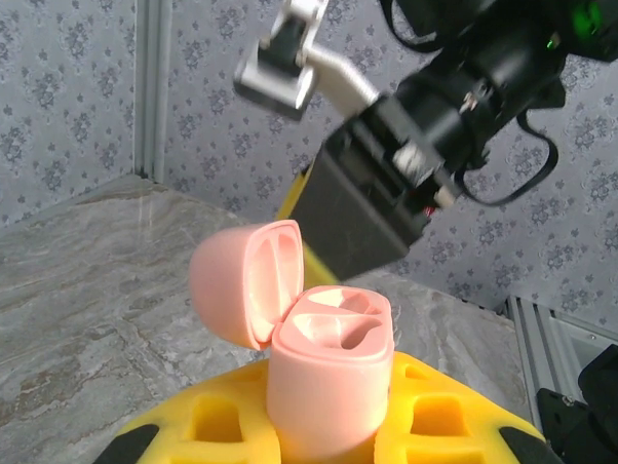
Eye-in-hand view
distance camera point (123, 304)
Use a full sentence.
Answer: In camera coordinates, point (123, 304) has a depth of 0.475m.
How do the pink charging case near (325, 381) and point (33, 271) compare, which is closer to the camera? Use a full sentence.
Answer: Checking the pink charging case near (325, 381) against point (33, 271), the one with less depth is the pink charging case near (325, 381).
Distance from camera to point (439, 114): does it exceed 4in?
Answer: Yes.
